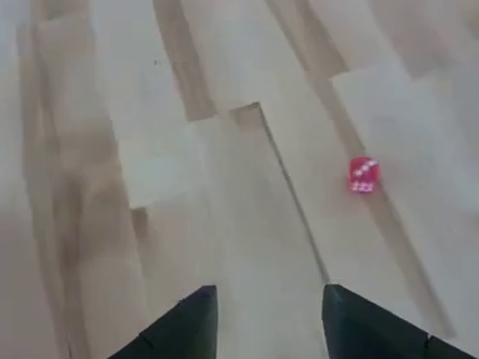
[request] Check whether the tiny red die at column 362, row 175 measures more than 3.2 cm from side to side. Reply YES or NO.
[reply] NO.
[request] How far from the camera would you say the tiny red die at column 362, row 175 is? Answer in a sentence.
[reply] The camera's distance to the tiny red die at column 362, row 175 comes out to 20 cm.
